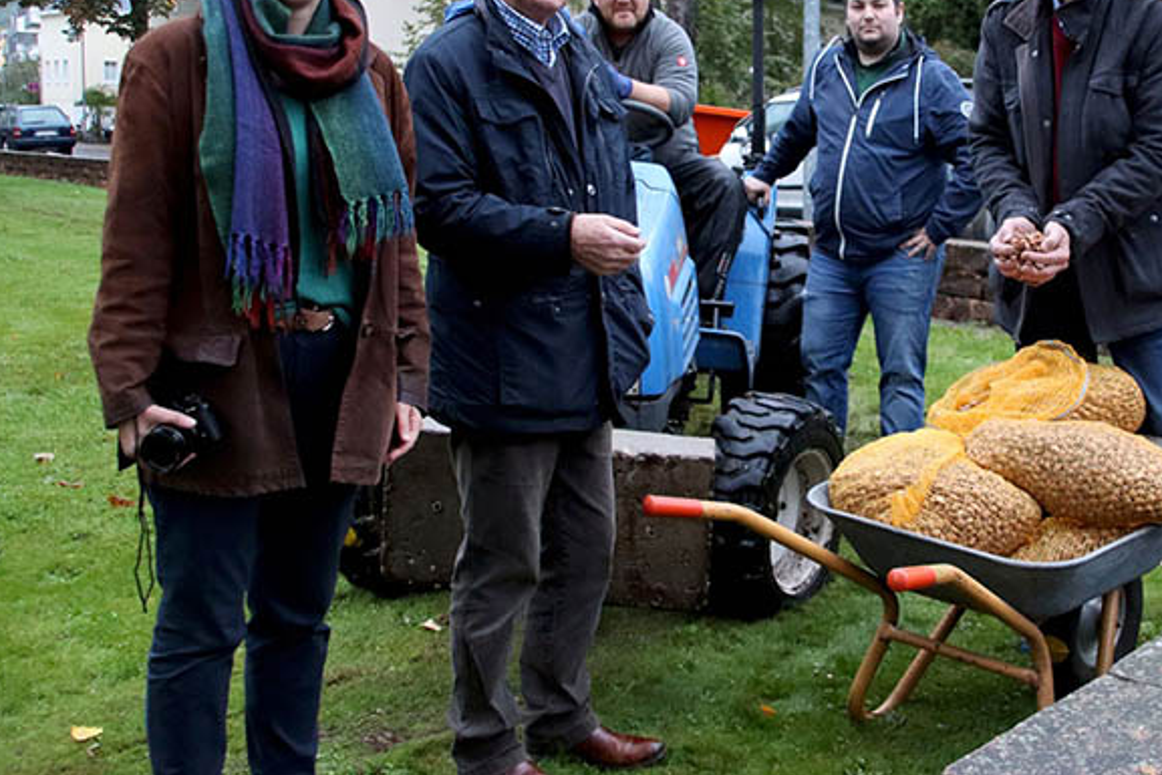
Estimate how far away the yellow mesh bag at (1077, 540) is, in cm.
337.1
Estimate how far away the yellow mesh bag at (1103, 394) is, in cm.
382.6
